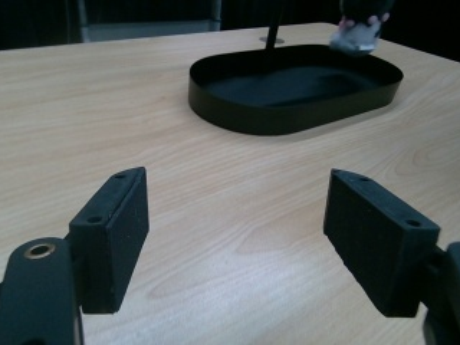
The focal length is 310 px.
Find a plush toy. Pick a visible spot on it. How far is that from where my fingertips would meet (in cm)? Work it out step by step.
Where the fingertips would meet: at (233, 193), depth ~ 11.4 cm
Plush toy: at (354, 39), depth ~ 40.3 cm
Ahead = object depth - fingertip depth = 40.3 - 11.4 = 28.9 cm
Right of the fingertips ~ 18.1 cm
Down from the fingertips ~ -18.1 cm
Distance = sqrt(ahead**2 + right**2 + down**2) = sqrt(28.9**2 + 18.1**2 + (-18.1)**2) = 38.6 cm
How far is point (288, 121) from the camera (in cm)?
30.3
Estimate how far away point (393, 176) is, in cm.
27.0
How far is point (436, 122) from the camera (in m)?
0.359
